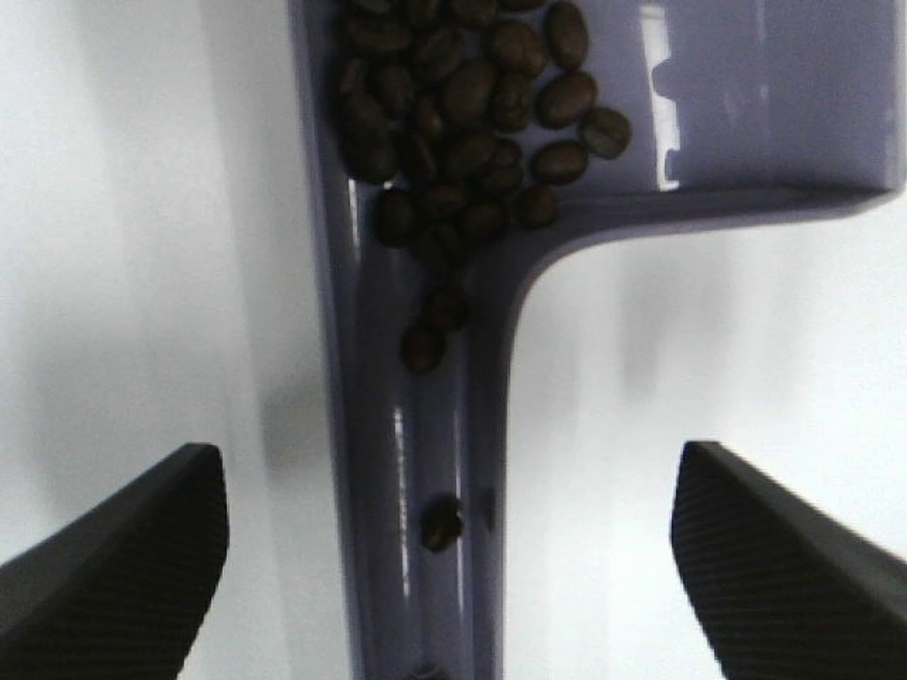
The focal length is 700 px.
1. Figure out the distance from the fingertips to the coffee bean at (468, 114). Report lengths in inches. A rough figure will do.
3
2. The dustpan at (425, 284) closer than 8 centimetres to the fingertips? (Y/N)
Y
